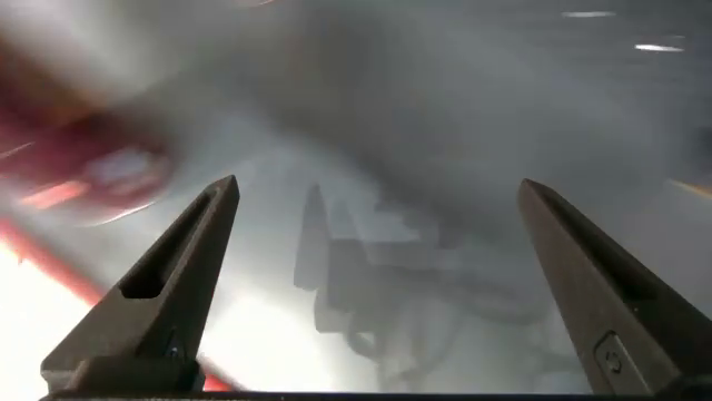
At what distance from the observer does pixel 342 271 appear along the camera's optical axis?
236 millimetres

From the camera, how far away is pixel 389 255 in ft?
0.790

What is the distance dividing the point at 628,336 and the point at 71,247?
0.283 metres

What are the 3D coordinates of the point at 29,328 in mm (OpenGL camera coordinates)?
(-199, -79, -221)

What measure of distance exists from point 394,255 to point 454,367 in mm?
76

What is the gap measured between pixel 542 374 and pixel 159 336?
0.756 feet

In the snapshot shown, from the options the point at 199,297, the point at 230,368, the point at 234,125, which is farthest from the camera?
the point at 234,125

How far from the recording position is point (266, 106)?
0.273m

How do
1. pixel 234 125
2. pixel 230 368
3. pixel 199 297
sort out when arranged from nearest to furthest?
pixel 199 297, pixel 230 368, pixel 234 125

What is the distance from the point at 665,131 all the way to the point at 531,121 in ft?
0.351

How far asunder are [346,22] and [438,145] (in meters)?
0.130

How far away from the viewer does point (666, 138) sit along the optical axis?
0.281 metres

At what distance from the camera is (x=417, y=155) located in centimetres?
26.7

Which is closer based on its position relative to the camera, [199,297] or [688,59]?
[199,297]

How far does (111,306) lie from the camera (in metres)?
0.071

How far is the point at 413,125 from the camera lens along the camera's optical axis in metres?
0.275

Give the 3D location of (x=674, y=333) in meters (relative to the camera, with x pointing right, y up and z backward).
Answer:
(0.060, -0.025, -0.067)

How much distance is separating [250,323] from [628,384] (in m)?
0.195

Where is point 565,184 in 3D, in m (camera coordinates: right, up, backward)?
(0.156, 0.011, -0.267)

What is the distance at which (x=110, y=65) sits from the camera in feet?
0.906

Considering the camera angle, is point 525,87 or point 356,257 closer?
point 356,257

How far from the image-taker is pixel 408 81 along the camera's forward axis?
286mm
